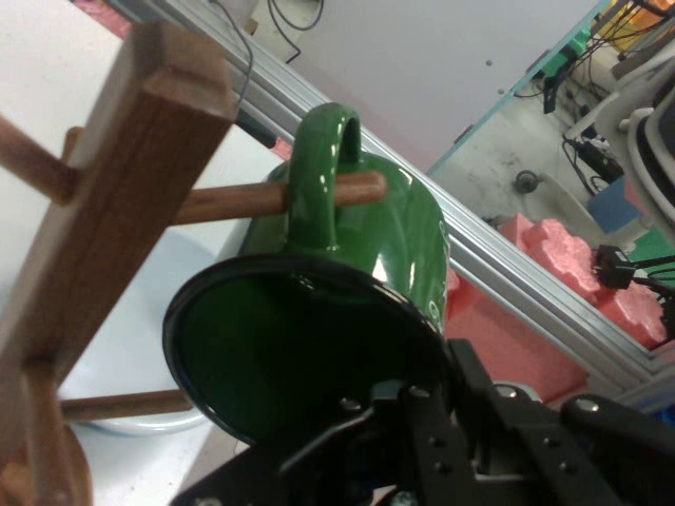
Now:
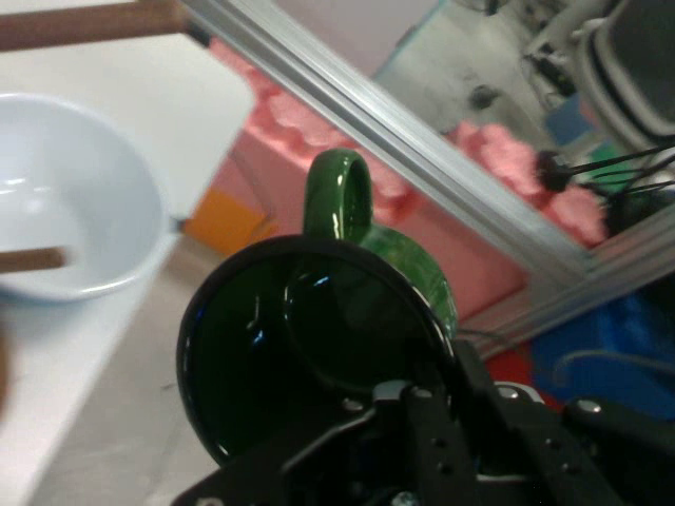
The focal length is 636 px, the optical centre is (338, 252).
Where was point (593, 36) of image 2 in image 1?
[642, 125]
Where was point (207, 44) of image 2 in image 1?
[271, 145]
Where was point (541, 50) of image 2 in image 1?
[584, 134]
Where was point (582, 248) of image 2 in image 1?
[644, 348]
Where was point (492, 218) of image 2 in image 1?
[551, 318]
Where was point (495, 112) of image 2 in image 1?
[539, 197]
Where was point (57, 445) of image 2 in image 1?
out of view
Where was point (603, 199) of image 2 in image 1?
[659, 295]
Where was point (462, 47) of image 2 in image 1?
[505, 133]
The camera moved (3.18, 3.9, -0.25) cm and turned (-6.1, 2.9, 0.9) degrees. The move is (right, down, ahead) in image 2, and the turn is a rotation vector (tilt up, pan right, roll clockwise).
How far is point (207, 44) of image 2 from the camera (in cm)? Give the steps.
Match in image 1: (271, 145)
Lens distortion: small
With the camera's turn undone = (271, 145) rotated by (6.1, -2.9, -0.9) degrees = (234, 74)
Disparity in y = 74 - 44 = 30 px
Pixels from centre = 74 - 252 = -178 px
Depth = (focal length * move down - pixels from centre * move ahead) / disparity = (636 * 3.9 - (-178) * (-0.25)) / 30 = (2480.4 - 44.5) / 30 = 2435.9 / 30 = 81.2 cm
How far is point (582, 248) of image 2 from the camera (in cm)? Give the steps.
Match in image 1: (644, 348)
Lens distortion: small
With the camera's turn undone = (644, 348) rotated by (6.1, -2.9, -0.9) degrees = (603, 274)
Disparity in y = 274 - 248 = 26 px
Pixels from centre = 274 - 252 = 22 px
Depth = (focal length * move down - pixels from centre * move ahead) / disparity = (636 * 3.9 - 22 * (-0.25)) / 26 = (2480.4 - (-5.5)) / 26 = 2485.9 / 26 = 95.6 cm
